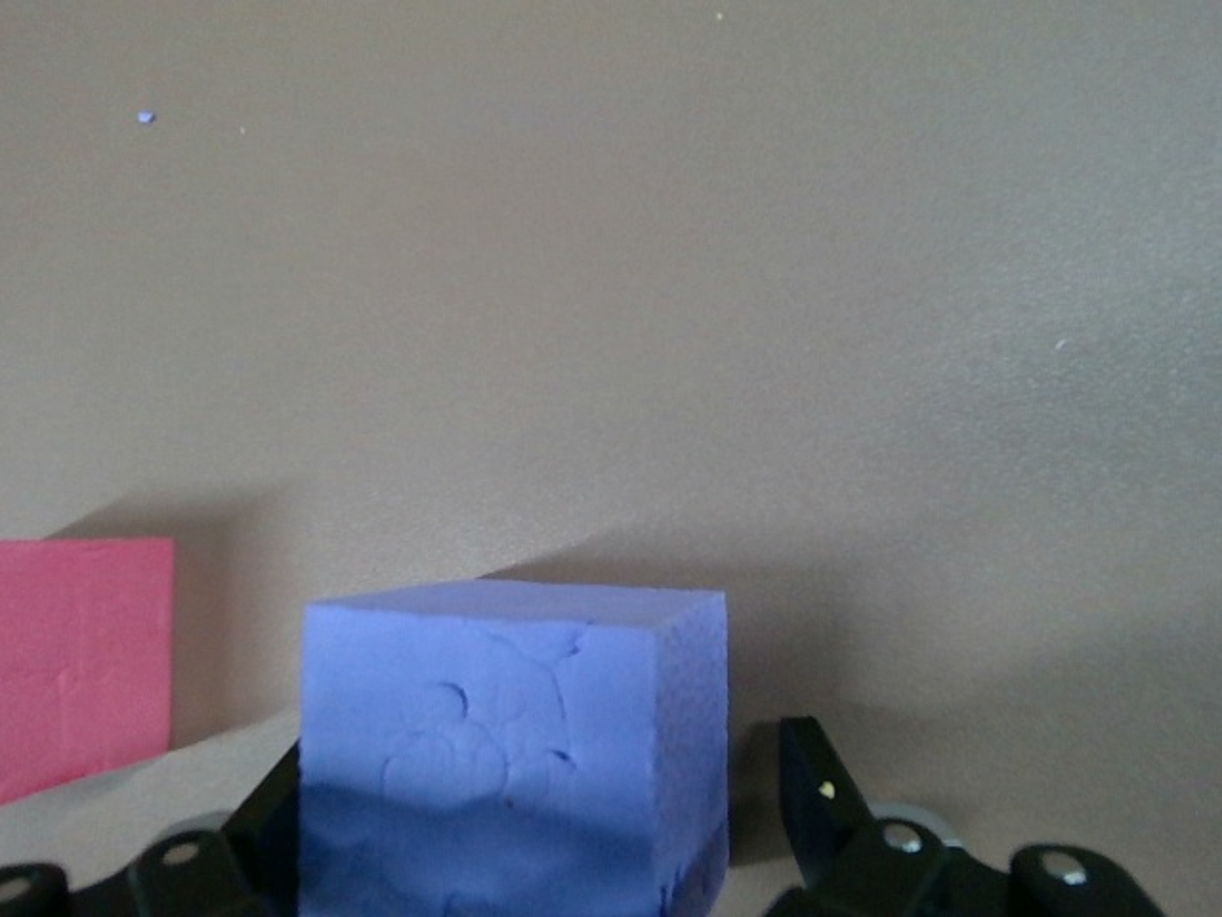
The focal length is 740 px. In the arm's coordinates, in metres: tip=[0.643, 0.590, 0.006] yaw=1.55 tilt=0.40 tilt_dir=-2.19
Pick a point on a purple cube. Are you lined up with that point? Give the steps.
Purple cube: pixel (518, 744)
Where the gripper would land: (566, 730)
Gap right in the image ≈ 0.015 m (measured in the arm's xy plane; from this camera angle, the point appears left of the landing spot)
Gap up in the image ≈ 0.012 m
Image right, in the arm's axes = (cos(yaw), sin(yaw)) = (cos(1.55), sin(1.55)) = (0.021, 1.000)
Image up, in the arm's axes = (-sin(yaw), cos(yaw)) = (-1.000, 0.021)
Move = gap right * image right + gap up * image up = 0.015 * (0.021, 1.000) + 0.012 * (-1.000, 0.021) = (-0.012, 0.015) m
Goal = tip + move = (0.643, 0.590) + (-0.012, 0.015) = (0.631, 0.605) m
Length of the move = sqrt((-0.012)^2 + 0.015^2) = 0.019 m
Lined up (within 0.02 m)? 0.019 < 0.02, so yes
